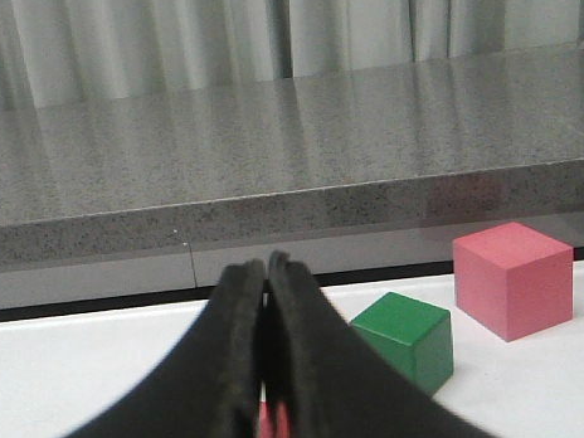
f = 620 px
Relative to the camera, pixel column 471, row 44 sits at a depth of 110.7 centimeters.
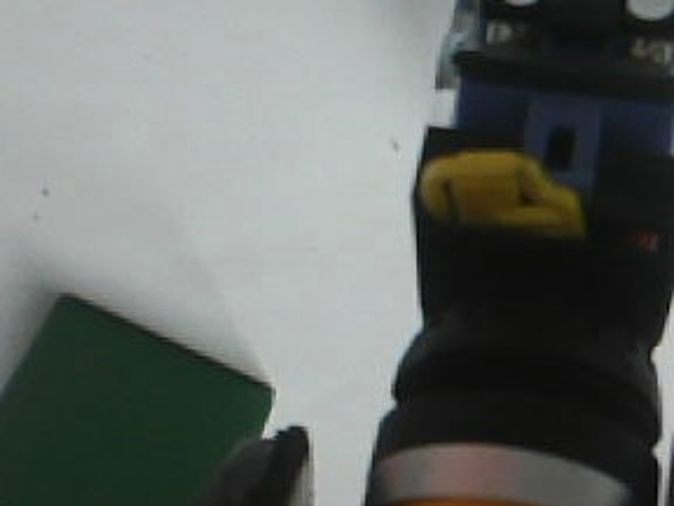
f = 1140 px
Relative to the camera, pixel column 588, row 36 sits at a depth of 12.9 centimeters.
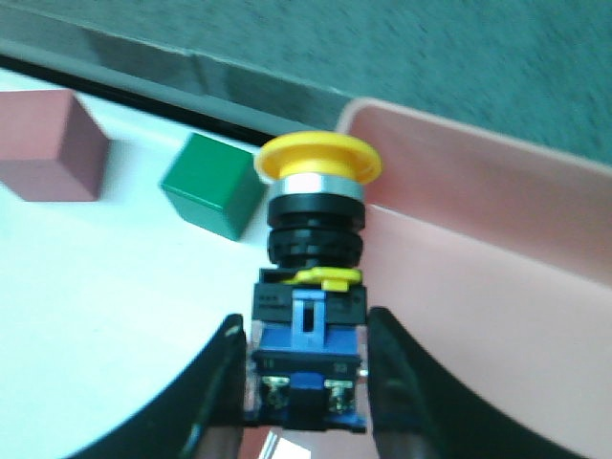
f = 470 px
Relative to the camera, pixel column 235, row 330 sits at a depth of 10.0 centimeters.
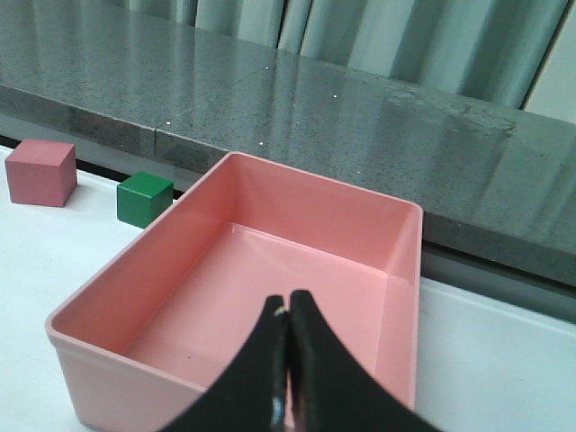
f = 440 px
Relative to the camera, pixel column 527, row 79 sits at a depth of 101.0 centimeters.
